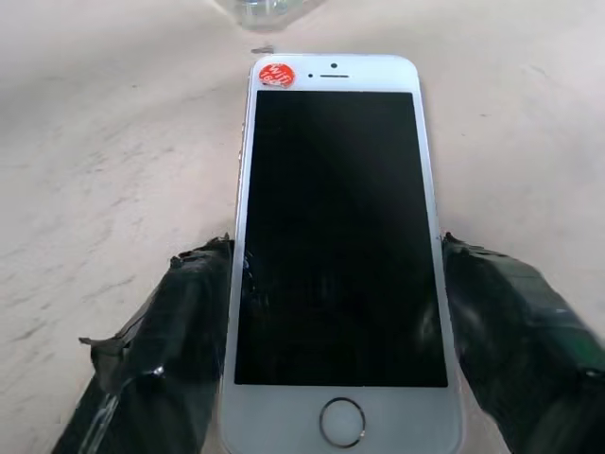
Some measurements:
Question: Tell me the depth offset from pixel x=196, y=277 to pixel x=164, y=80. Use millimetres. Digits only.
Answer: 53

Question: How much distance lies between pixel x=145, y=238 and the phone at pixel x=338, y=236, point to point in millimetres? Digits only.
Answer: 55

Question: The phone at pixel x=338, y=236 — depth in millimetres? Digits only.
Answer: 100

Question: Distance, pixel x=166, y=146 to pixel x=196, y=277 in millimetres? Digits only.
Answer: 60

Question: i need the depth for pixel x=166, y=146
Use millimetres. Digits only.
Answer: 119

Question: How much distance separates the camera from pixel x=421, y=227 in millimetres? Digits only.
Answer: 102

